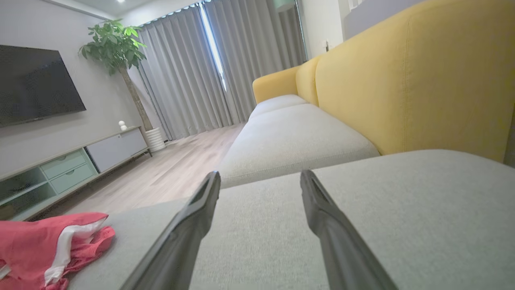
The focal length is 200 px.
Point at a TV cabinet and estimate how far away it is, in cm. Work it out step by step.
Pixel: (69, 165)
Edges: (62, 153), (77, 189)
Size in pixels = √((77 − 62)² + (189 − 153)²) = 39 px
Real size ≈ 36.5 cm
Depth = focal length × real size ÷ size in pixels = 200 × 36.5 ÷ 39 = 187.2 cm
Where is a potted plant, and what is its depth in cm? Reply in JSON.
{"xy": [117, 52], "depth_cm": 273.5}
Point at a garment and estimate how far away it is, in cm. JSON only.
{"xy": [48, 246], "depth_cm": 31.5}
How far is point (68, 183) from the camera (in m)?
1.80
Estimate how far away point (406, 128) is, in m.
0.52
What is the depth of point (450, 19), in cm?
41.9
